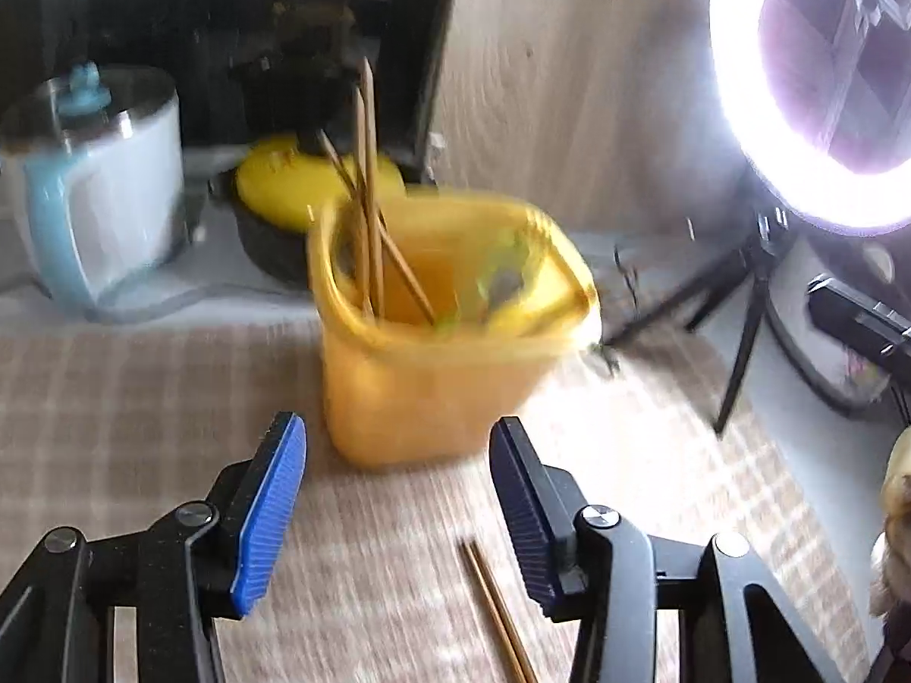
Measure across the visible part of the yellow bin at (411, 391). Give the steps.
Real span ≈ 16.9 cm
Opposite edges: (443, 188), (471, 453)
Span in the image = √((471 − 443)² + (453 − 188)²) = 266 px
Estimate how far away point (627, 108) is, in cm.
46.8
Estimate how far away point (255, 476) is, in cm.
8.9
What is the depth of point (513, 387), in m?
0.237
